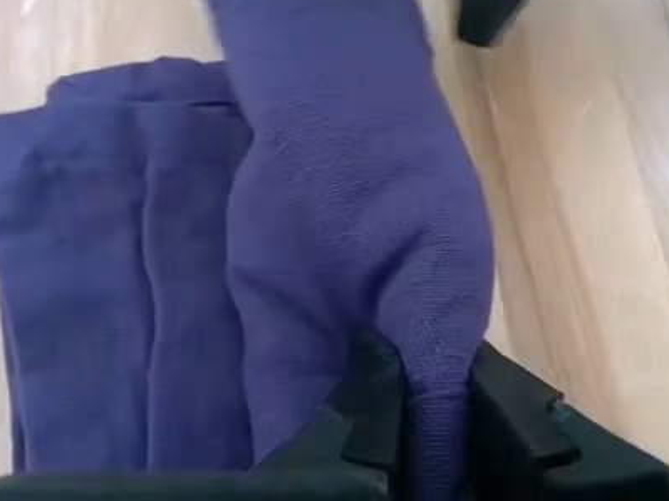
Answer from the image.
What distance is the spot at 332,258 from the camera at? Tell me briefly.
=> 0.101 m from the camera.
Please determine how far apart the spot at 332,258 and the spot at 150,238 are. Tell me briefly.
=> Approximately 0.040 m.
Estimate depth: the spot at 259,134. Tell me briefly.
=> 0.113 m or so.
